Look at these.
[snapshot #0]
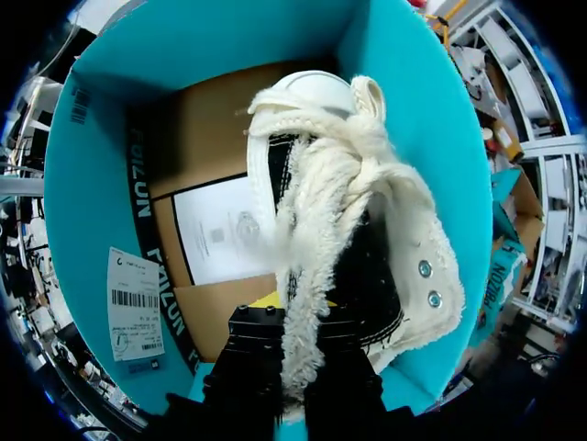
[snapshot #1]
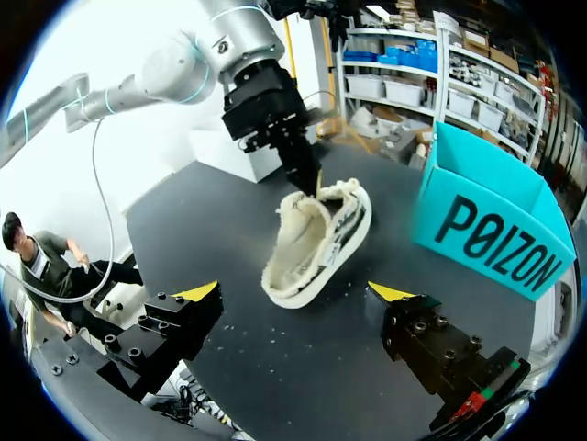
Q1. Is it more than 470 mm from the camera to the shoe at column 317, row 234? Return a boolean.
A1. false

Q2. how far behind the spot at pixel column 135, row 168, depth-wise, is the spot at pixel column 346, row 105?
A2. 1018 mm

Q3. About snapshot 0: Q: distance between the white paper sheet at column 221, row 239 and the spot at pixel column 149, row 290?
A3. 107 mm

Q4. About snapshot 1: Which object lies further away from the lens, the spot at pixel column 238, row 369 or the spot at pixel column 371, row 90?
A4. the spot at pixel column 371, row 90

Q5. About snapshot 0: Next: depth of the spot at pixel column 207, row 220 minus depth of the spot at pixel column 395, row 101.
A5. 96 mm

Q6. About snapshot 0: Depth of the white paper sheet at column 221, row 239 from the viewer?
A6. 207 mm

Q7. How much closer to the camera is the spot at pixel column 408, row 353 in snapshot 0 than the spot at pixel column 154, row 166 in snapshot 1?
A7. 1078 mm

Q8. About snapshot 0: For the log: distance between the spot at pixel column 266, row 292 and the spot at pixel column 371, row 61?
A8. 259 mm

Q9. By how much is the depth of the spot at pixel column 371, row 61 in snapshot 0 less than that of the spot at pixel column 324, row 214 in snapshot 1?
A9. 149 mm

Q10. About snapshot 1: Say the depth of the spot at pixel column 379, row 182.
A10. 443 mm

